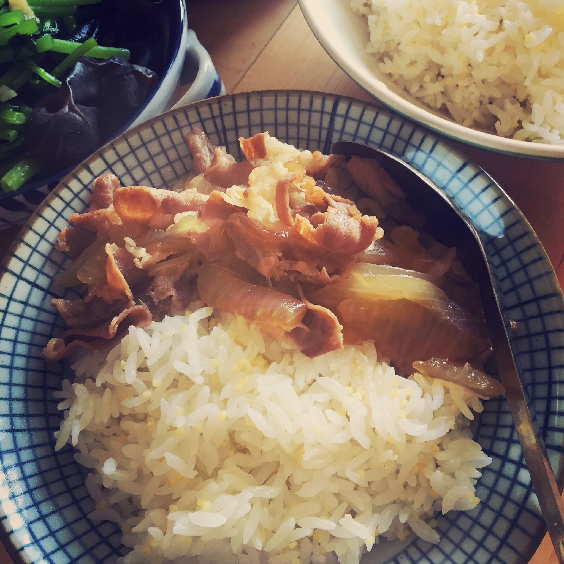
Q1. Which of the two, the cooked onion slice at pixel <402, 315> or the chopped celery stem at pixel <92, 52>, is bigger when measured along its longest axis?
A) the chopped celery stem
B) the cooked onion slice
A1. B)

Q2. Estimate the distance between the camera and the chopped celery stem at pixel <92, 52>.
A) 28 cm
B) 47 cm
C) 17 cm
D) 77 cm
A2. A)

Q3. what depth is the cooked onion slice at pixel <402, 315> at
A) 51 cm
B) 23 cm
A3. B)

